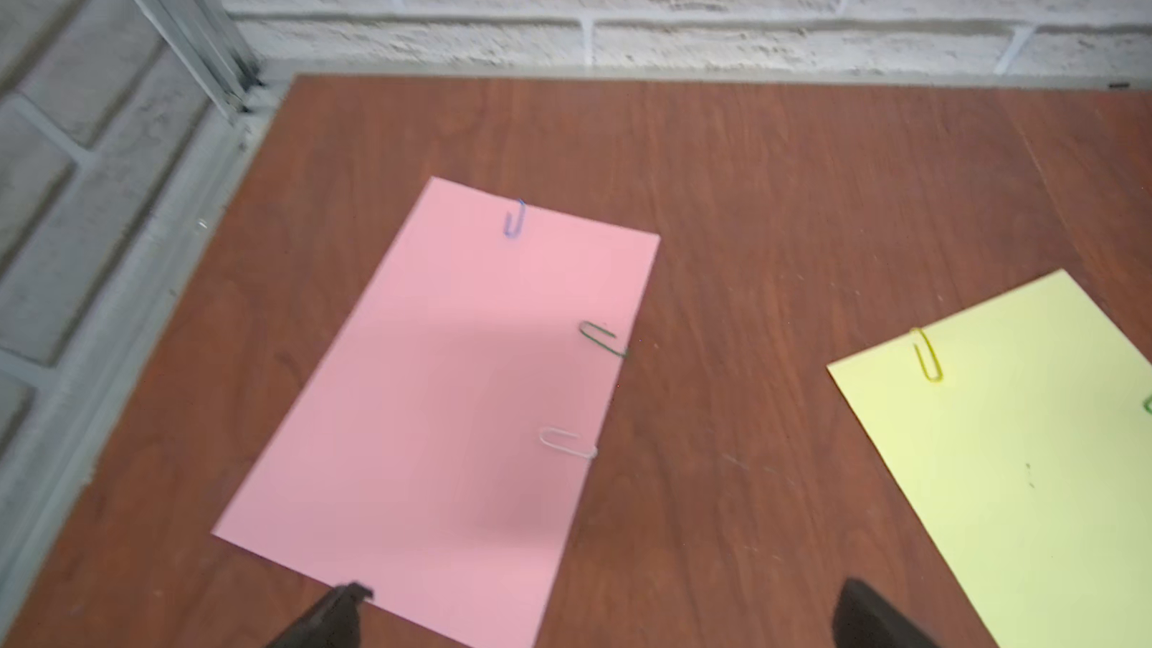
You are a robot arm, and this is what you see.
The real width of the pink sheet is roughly 6.2 inches.
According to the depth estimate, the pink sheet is 9.9 inches from the camera.
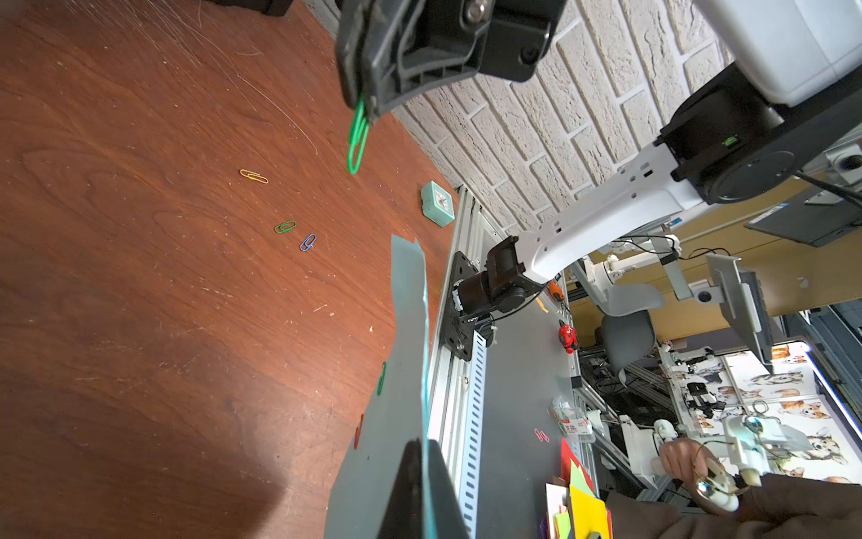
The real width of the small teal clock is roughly 3.1 inches.
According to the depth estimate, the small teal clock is 21.1 inches from the camera.
